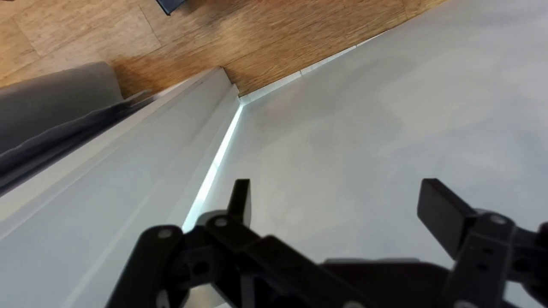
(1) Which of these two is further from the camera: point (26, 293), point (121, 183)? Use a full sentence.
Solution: Given point (26, 293) and point (121, 183), the farther one from the lens is point (121, 183).
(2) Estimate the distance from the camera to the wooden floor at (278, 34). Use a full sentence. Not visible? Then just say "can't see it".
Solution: Looking through the camera, the wooden floor at (278, 34) is about 105.9 centimeters away.
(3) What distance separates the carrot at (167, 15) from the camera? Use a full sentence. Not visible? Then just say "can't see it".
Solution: can't see it
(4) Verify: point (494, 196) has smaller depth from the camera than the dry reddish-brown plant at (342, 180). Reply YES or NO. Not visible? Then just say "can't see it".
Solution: can't see it
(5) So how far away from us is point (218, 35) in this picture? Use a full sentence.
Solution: The range from the camera to point (218, 35) is 106.4 centimeters.
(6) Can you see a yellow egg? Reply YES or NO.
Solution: NO.
